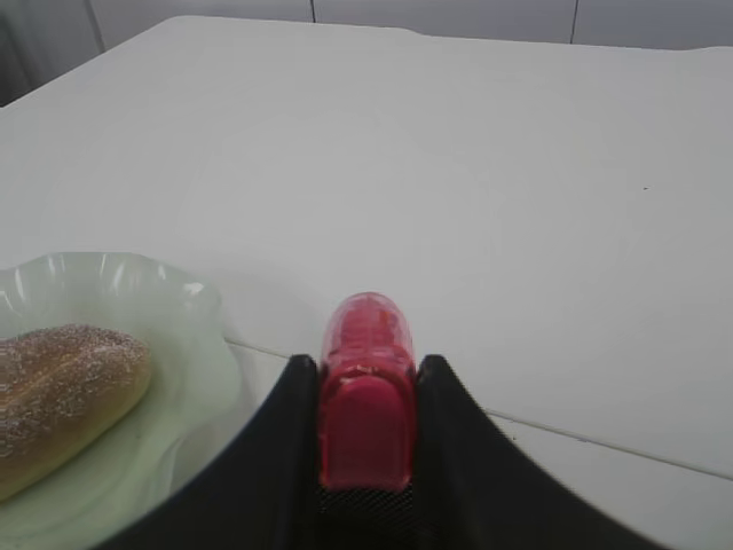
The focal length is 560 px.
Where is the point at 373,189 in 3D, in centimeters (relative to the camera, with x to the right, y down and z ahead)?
(0.5, -5.6, 49.0)

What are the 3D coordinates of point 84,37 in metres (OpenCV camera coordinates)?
(-0.608, -0.463, 1.213)

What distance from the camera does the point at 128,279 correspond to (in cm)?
36.0

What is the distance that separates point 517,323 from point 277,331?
15.4cm

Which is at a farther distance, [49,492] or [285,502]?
[49,492]

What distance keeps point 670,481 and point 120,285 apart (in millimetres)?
328

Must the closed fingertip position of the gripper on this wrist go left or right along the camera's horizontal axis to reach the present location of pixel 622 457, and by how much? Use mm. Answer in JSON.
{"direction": "right", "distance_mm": 128}

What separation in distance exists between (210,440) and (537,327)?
0.673 feet

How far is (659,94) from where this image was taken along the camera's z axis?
22.84 inches

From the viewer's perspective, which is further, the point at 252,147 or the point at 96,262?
the point at 252,147

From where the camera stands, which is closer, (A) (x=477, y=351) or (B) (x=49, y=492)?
(B) (x=49, y=492)

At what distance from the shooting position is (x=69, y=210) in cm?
50.2

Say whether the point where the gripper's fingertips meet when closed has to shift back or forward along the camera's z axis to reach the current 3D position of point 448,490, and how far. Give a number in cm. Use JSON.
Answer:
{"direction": "back", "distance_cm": 4.4}

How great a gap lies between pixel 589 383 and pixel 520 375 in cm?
3.7

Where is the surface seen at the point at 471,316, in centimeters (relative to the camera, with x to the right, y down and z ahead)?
(6.7, 4.1, 36.5)

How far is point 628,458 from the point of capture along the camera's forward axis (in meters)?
0.282

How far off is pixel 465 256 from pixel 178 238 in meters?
0.230

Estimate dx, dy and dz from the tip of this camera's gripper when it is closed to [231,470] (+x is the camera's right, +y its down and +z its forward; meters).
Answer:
(-0.017, 0.004, -0.045)

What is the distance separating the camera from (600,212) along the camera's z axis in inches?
17.22

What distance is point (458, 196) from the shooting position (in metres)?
0.471

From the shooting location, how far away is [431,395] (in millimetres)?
96

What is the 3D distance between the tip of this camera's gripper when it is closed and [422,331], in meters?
0.241

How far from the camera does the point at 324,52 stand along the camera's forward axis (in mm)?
763

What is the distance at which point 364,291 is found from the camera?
0.391 metres

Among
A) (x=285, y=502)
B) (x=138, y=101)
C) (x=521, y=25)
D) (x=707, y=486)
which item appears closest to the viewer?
(x=285, y=502)

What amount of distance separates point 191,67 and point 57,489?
0.604 metres

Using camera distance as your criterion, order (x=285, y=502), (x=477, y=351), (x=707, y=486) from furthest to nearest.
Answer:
(x=477, y=351)
(x=707, y=486)
(x=285, y=502)
